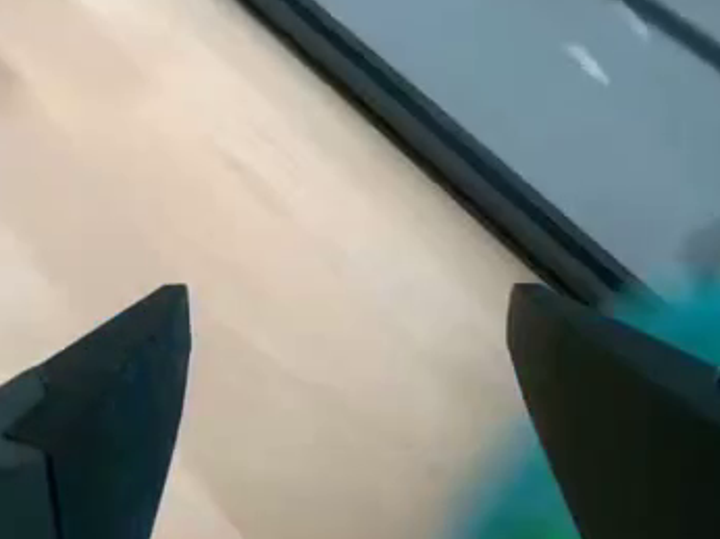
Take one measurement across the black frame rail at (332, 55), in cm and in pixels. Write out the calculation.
True size ≈ 2.3 cm
Edges: (318, 72), (351, 34)
Size in the image = √((351 - 318)² + (72 - 34)²) = 50 px
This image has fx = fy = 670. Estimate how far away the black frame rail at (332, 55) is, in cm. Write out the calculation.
Distance from the camera = focal length · true size / size in the image = 670 · 2.3 / 50 = 30.8 cm
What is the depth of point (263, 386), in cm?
25.9
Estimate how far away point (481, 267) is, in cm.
28.2
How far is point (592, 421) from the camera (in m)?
0.082
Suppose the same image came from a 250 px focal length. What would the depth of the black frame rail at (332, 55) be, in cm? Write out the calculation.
Distance from the camera = focal length · true size / size in the image = 250 · 2.3 / 50 = 11.5 cm
